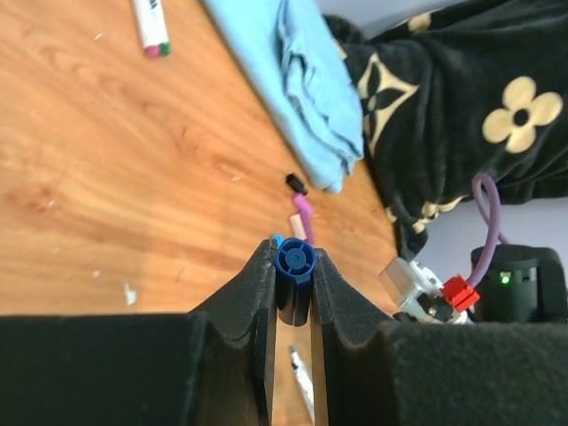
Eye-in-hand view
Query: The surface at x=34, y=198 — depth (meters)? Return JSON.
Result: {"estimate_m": 0.230}
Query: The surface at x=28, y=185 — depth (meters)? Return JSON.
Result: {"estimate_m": 0.229}
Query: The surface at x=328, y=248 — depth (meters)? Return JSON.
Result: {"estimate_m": 0.513}
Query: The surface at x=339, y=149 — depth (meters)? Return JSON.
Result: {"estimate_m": 0.517}
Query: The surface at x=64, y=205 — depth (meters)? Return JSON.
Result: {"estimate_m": 0.244}
